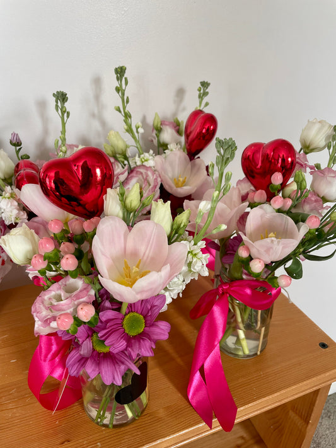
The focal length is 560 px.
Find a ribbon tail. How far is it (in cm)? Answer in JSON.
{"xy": [219, 390], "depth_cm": 56.0}
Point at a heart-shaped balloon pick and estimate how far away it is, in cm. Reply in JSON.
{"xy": [78, 181], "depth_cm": 45.1}
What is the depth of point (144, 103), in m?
0.67
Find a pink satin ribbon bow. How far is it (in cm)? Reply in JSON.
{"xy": [210, 348], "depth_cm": 56.2}
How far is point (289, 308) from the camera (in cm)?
69.8
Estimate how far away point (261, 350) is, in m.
0.62
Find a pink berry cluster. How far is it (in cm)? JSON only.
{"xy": [66, 249], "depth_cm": 45.7}
